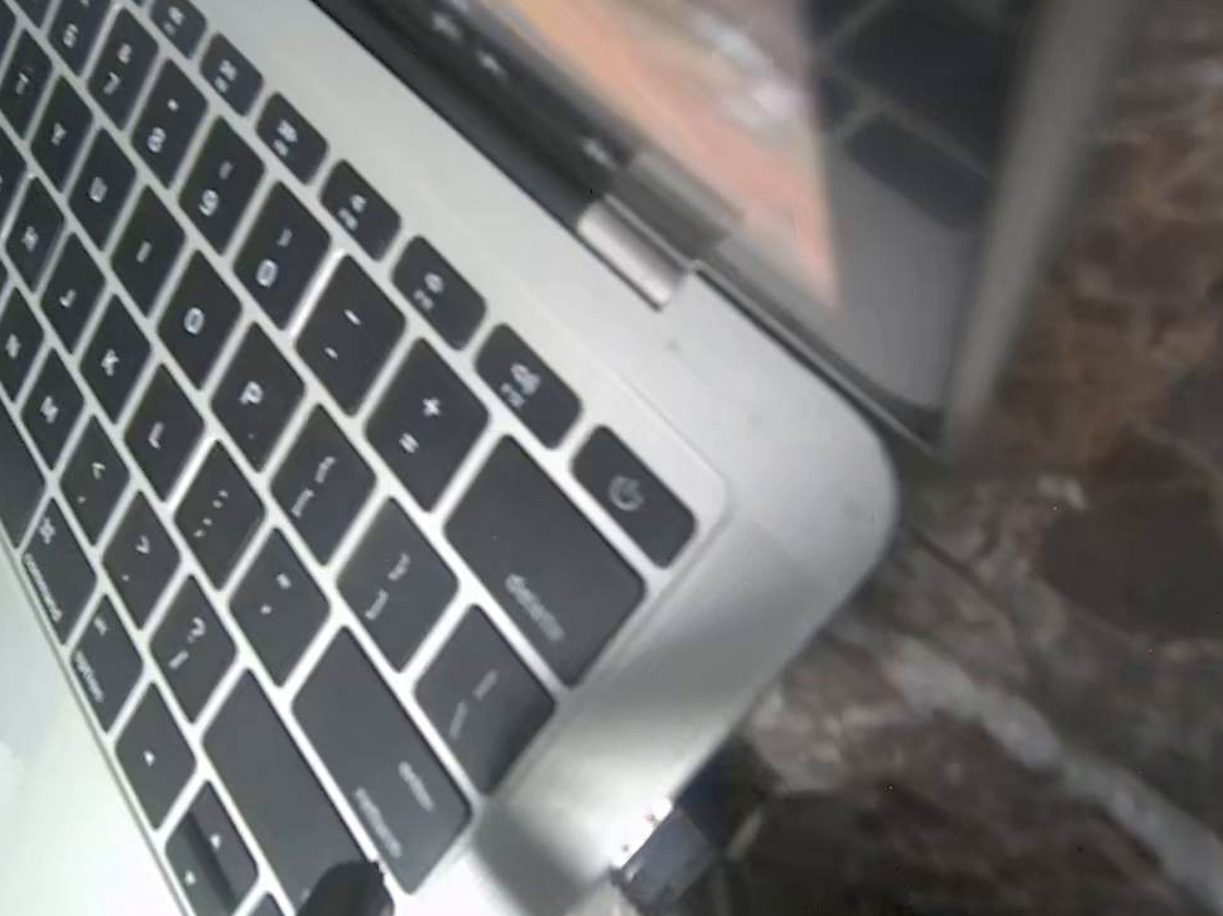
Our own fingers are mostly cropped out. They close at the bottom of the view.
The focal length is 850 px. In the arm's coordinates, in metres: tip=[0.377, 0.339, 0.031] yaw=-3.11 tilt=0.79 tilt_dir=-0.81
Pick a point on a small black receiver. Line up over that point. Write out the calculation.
Small black receiver: at (672, 852)
Where the gripper would land: (580, 872)
Error right in the picture ≈ 0.010 m
Error up in the picture ≈ 0.003 m
Picture right, in the arm's axes = (cos(yaw), sin(yaw)) = (cos(-3.11), sin(-3.11)) = (-1.000, -0.032)
Picture up, in the arm's axes = (-sin(yaw), cos(yaw)) = (0.032, -1.000)
Move = error right × picture right + error up × picture up = 0.010 × (-1.000, -0.032) + 0.003 × (0.032, -1.000) = (-0.010, -0.003) m
New position = tip + move = (0.377, 0.339) + (-0.010, -0.003) = (0.367, 0.336) m
Length of the move = √((-0.010)² + (-0.003)²) = 0.010 m
Lined up before the move (within 0.02 m)? 0.010 < 0.02, so yes
